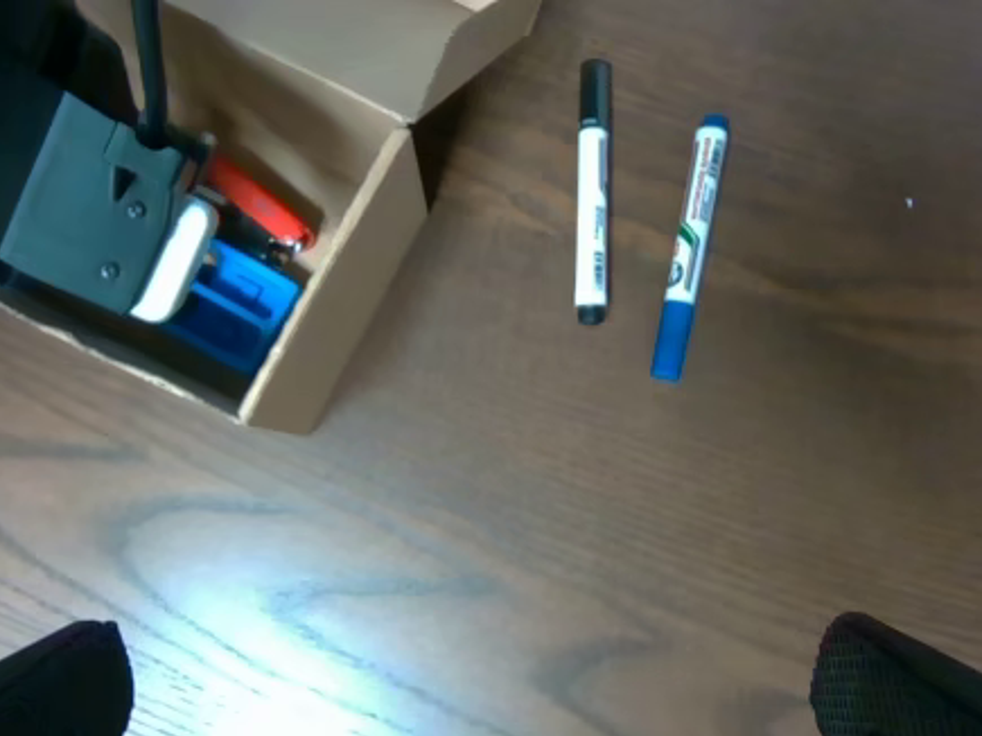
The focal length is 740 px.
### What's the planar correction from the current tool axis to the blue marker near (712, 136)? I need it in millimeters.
right by 125 mm and up by 40 mm

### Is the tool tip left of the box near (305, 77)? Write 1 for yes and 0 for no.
0

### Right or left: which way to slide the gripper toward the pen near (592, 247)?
right

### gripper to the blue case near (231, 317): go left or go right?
left

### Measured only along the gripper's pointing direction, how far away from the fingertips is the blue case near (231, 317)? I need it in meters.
approx. 0.275 m

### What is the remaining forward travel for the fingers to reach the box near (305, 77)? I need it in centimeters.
approx. 24.9 cm

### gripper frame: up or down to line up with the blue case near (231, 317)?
down

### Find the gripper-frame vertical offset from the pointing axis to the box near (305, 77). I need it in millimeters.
up by 68 mm

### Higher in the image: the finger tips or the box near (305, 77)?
the box near (305, 77)

